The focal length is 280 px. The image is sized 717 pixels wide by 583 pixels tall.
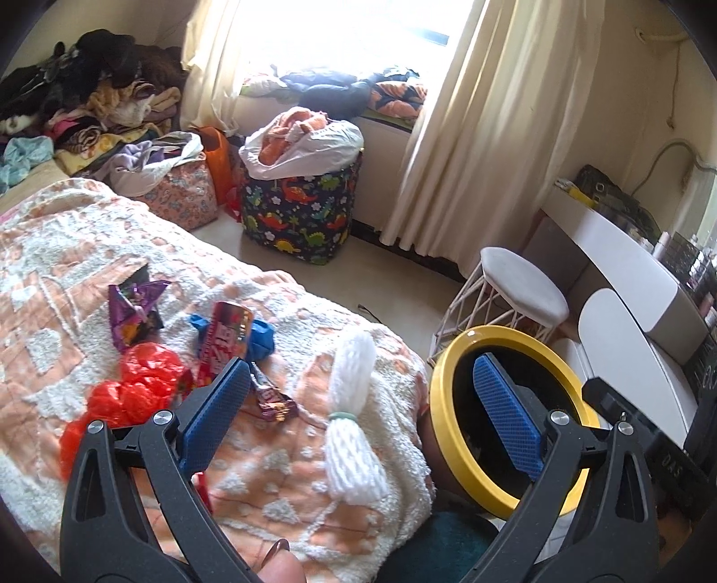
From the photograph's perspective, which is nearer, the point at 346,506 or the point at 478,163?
the point at 346,506

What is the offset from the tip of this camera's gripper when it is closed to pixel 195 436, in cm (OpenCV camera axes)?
(-4.7, 0.9, -6.9)

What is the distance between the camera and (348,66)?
3.952 ft

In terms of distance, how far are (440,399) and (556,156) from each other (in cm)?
122.9

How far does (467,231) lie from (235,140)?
54.97 inches

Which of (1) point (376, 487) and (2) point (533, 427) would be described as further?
(1) point (376, 487)

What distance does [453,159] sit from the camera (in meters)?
1.036

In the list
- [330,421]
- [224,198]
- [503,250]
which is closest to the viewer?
[330,421]

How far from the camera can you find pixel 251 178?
100.2 centimetres

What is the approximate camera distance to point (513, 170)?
0.976 metres

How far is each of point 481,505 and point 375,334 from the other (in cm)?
21.5

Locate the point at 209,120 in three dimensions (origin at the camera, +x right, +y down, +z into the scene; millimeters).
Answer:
(-839, -929, 1188)

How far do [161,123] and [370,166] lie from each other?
126.4 cm

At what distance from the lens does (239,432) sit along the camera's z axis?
0.574 feet

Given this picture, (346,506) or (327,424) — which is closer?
(346,506)

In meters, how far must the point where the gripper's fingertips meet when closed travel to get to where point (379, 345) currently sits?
0.176

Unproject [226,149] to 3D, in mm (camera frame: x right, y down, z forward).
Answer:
(-725, -751, 1264)

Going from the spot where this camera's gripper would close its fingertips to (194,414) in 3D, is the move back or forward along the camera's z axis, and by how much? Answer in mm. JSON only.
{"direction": "back", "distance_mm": 63}

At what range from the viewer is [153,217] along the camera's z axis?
34.6cm

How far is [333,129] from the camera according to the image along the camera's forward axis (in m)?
0.950

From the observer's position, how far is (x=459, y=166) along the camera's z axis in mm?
1049

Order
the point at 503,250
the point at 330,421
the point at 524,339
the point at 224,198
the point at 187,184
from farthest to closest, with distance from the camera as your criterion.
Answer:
the point at 224,198
the point at 187,184
the point at 503,250
the point at 524,339
the point at 330,421

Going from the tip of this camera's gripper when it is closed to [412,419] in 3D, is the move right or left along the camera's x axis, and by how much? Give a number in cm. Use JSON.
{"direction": "right", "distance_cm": 5.6}

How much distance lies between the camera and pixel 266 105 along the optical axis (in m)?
1.252

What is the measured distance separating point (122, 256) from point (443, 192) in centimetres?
116.0

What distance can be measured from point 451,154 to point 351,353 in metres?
1.100

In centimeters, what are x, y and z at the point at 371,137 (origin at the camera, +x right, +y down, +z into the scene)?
(6.5, -71.4, 119.3)
